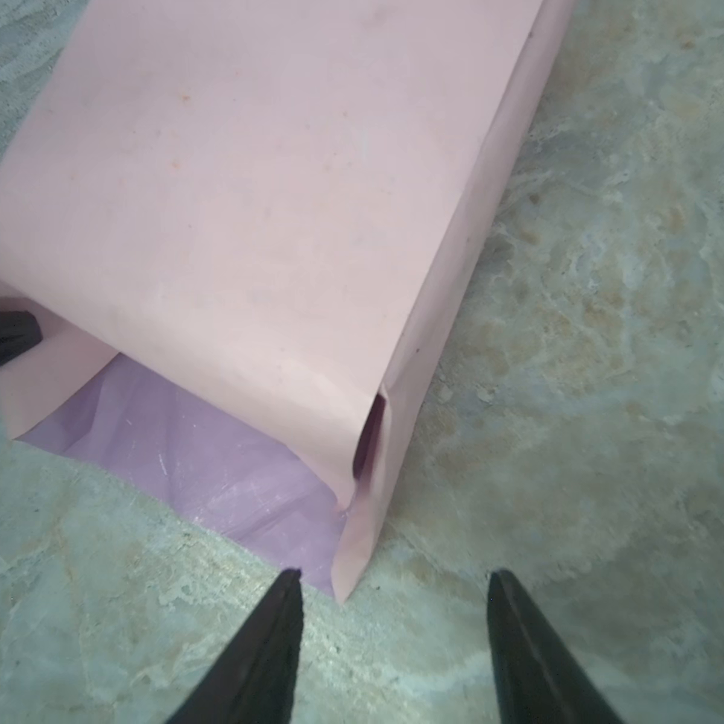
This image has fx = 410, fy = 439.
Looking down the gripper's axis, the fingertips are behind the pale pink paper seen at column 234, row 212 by 2.1 inches.
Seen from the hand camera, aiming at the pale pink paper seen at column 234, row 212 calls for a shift up.
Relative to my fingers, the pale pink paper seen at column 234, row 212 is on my left.
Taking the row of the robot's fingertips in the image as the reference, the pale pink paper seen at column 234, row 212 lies above it.
